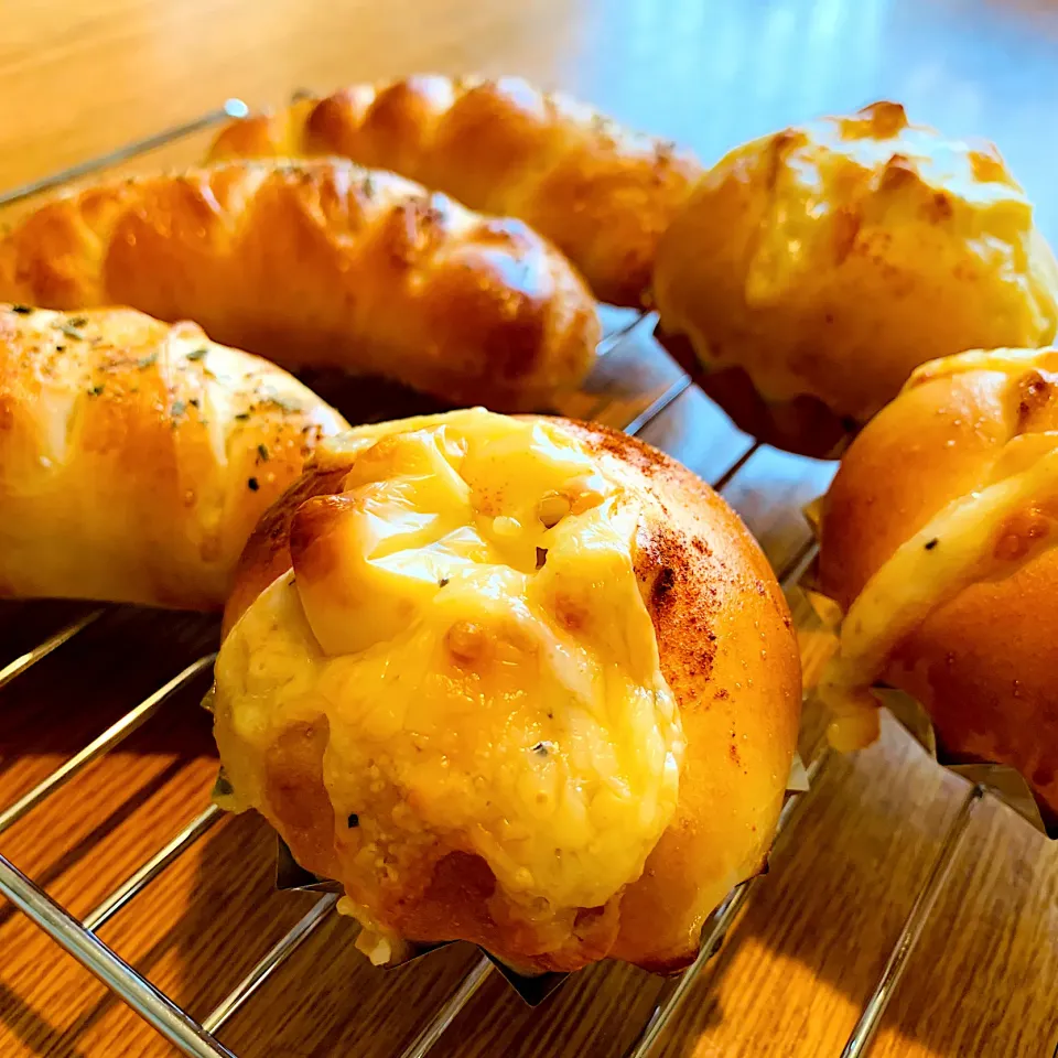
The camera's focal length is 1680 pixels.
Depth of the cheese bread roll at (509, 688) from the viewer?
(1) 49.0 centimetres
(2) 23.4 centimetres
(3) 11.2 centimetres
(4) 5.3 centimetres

2

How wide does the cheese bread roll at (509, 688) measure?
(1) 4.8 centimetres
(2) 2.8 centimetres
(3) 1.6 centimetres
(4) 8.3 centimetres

4

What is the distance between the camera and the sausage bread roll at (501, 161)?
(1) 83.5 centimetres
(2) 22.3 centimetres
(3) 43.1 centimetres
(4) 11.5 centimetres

3

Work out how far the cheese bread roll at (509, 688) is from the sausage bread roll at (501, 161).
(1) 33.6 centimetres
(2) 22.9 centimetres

2

